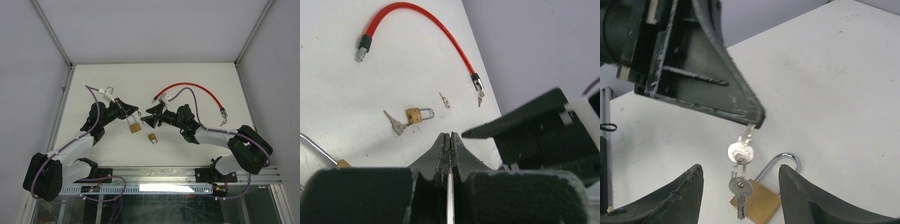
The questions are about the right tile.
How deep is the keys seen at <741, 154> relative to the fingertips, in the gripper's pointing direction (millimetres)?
Approx. 19 millimetres.

